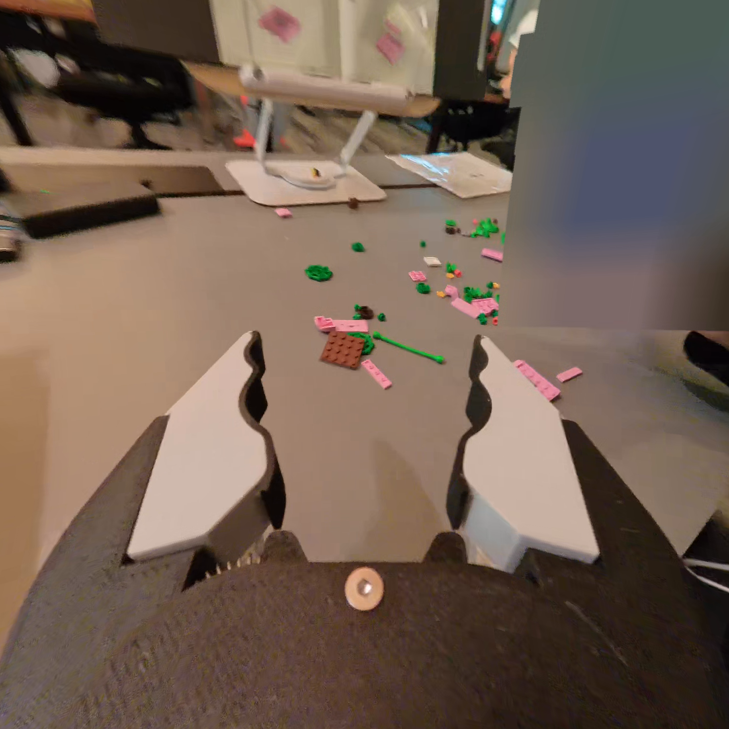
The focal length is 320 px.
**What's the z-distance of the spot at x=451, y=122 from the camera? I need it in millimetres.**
About 2378 millimetres from the camera.

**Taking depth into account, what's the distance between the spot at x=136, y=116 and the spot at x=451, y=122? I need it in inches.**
78.5 inches or so.

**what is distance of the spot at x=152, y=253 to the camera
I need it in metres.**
It's roughly 0.341 metres from the lens.

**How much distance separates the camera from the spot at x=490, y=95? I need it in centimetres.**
The camera is 189.4 centimetres from the spot at x=490, y=95.

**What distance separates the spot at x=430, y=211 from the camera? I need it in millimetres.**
The spot at x=430, y=211 sits about 544 millimetres away.

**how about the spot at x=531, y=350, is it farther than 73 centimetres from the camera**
no

